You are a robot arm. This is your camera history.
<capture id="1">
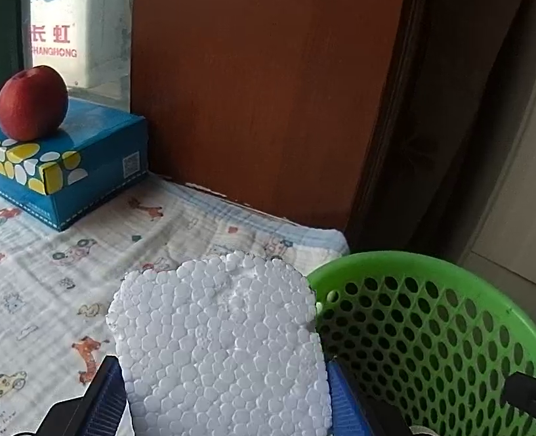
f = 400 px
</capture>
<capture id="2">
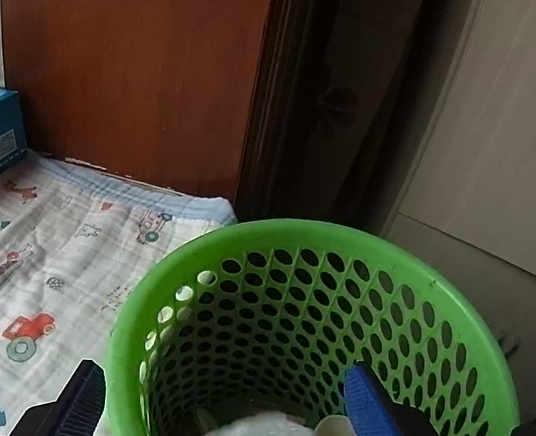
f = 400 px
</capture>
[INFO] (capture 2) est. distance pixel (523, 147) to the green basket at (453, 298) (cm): 33.8
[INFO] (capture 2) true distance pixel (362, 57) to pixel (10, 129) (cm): 49.9
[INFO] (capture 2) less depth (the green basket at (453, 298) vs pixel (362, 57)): green basket at (453, 298)
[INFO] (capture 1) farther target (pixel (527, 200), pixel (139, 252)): pixel (527, 200)
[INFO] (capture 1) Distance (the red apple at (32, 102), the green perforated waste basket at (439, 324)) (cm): 49.0
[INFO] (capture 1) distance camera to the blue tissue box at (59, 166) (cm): 36.8
